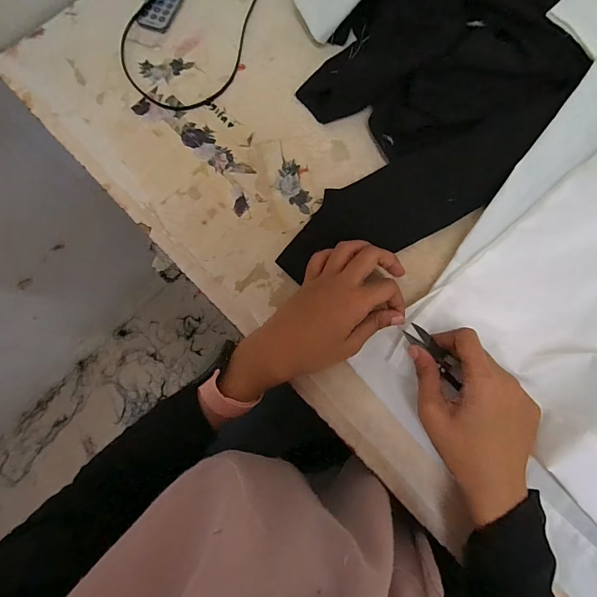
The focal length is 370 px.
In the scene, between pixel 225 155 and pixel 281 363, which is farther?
pixel 225 155

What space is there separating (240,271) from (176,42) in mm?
280

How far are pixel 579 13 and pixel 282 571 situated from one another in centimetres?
48.1

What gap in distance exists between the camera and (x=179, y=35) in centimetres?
41.5

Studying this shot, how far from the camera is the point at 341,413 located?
0.348 m

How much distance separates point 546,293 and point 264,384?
10.25 inches

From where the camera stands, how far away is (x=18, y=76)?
41.0 cm

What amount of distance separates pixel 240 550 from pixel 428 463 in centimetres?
21.0

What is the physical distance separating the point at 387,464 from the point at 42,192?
0.687 metres

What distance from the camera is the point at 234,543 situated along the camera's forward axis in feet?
0.630

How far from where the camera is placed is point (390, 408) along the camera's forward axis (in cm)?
34.6

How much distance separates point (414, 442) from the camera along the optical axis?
1.122 feet

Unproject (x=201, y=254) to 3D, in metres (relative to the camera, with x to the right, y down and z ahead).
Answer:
(-0.098, -0.046, 0.381)

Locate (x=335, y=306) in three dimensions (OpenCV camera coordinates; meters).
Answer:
(0.032, 0.006, 0.305)

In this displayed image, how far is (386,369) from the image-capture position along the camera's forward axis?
0.346m

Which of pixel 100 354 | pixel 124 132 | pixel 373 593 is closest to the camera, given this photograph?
pixel 373 593

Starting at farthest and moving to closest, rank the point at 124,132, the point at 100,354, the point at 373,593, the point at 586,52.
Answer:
the point at 100,354, the point at 124,132, the point at 586,52, the point at 373,593

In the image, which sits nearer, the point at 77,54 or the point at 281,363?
the point at 281,363

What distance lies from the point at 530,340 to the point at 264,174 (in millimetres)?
303

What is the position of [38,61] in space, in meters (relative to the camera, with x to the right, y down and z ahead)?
(-0.288, -0.264, 0.412)

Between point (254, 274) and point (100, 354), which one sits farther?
point (100, 354)

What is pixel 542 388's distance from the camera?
12.18 inches

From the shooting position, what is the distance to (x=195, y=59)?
41.2 cm
